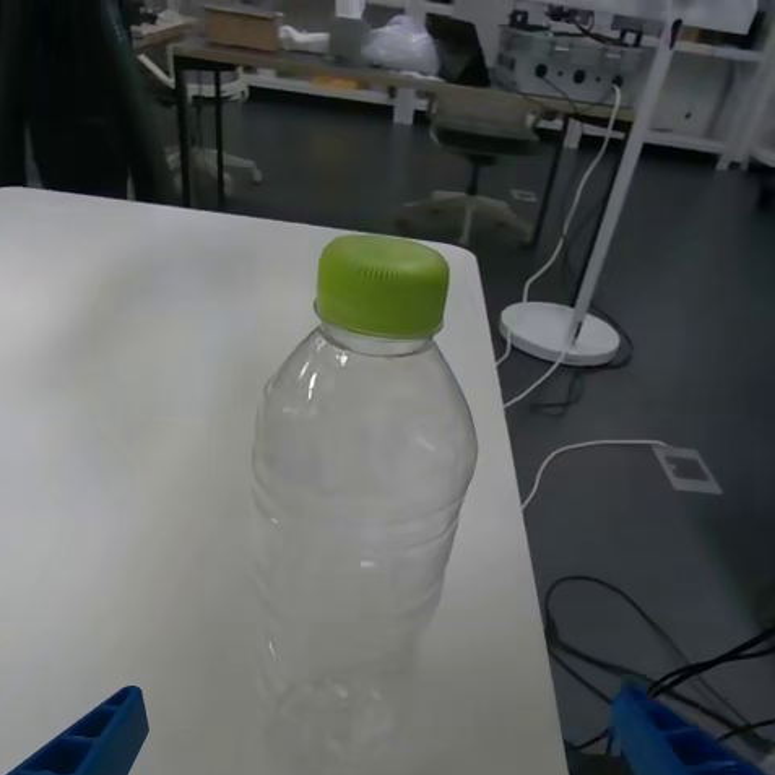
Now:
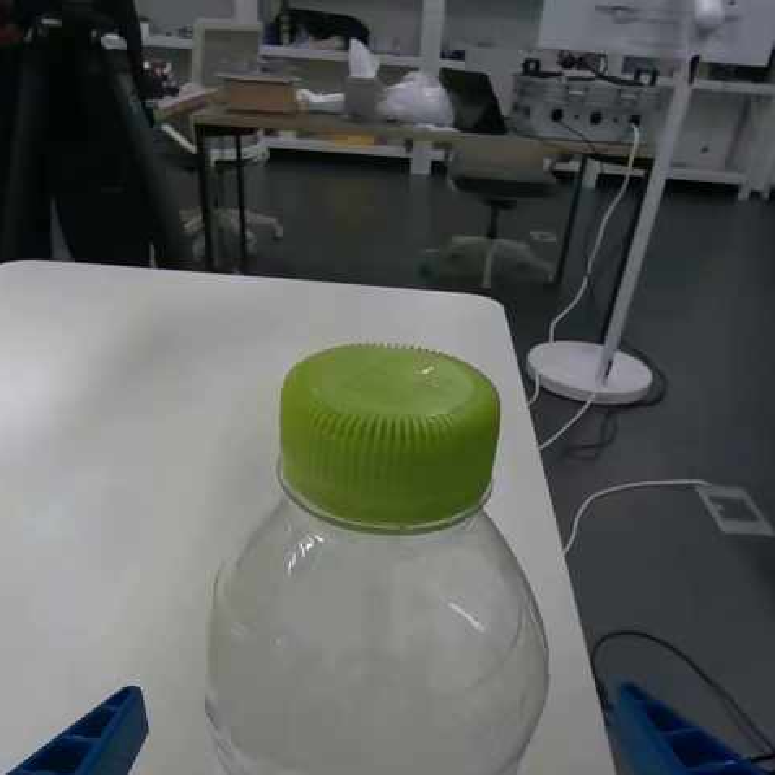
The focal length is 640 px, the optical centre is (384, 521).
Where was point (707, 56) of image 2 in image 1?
[689, 20]
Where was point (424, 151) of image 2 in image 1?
[408, 100]
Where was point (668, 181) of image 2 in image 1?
[646, 144]
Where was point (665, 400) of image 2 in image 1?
[630, 364]
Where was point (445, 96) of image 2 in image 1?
[431, 43]
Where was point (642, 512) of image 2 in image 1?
[601, 468]
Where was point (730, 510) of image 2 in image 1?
[683, 470]
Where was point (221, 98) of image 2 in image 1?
[201, 29]
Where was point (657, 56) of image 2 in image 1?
[642, 16]
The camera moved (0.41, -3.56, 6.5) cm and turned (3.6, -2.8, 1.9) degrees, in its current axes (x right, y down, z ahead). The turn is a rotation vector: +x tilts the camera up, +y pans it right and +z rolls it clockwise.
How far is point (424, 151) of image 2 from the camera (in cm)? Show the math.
Match in image 1: (408, 100)
Lens distortion: small
With the camera's turn undone = (408, 100) rotated by (-3.6, 2.8, -1.9) degrees = (425, 153)
Parallax in y = 153 - 151 = 2 px, too small to triangulate
Depth ≈ 532.6 cm
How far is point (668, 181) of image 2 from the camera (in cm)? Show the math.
Match in image 1: (646, 144)
Lens distortion: small
With the camera's turn undone = (646, 144) rotated by (-3.6, 2.8, -1.9) degrees = (661, 181)
Parallax in x = 661 - 668 = -7 px, too small to triangulate
Depth ≈ 533.5 cm
